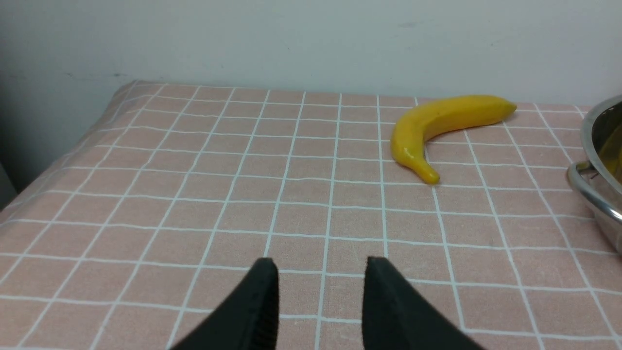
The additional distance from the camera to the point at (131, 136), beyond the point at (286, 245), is 5.0 inches.
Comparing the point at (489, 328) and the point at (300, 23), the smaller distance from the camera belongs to the point at (489, 328).
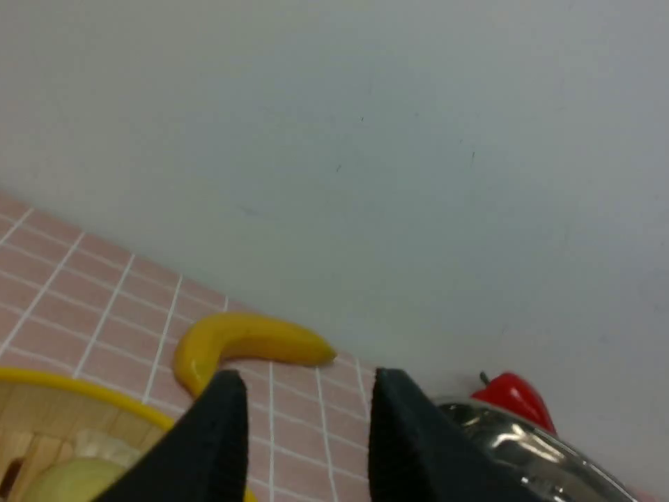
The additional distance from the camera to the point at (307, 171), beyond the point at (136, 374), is 5.2 inches.
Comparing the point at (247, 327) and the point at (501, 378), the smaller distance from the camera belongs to the point at (247, 327).
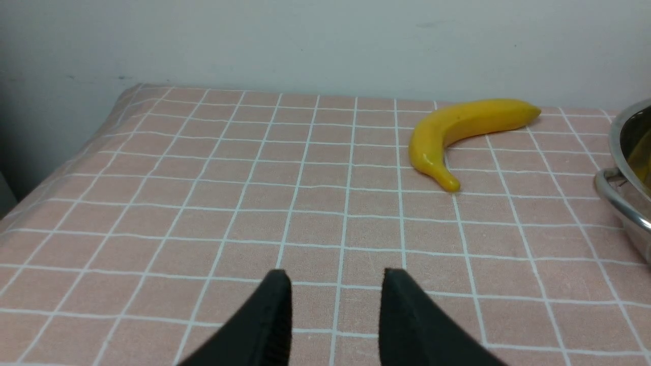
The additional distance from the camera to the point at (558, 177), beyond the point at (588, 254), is 3.2 inches.
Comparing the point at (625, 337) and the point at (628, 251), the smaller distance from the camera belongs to the point at (625, 337).
